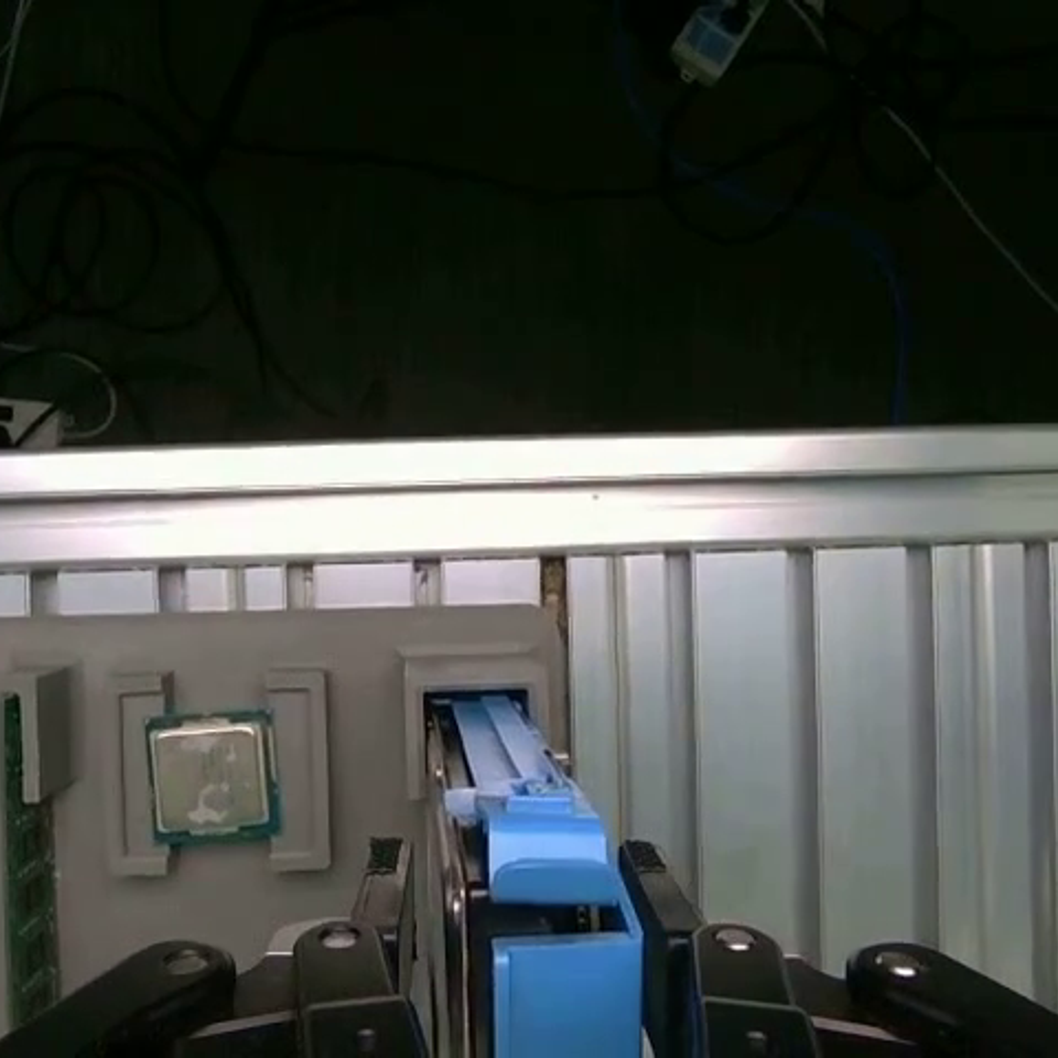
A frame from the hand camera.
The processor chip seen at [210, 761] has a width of 36 mm.
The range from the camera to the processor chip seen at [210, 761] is 252 mm.
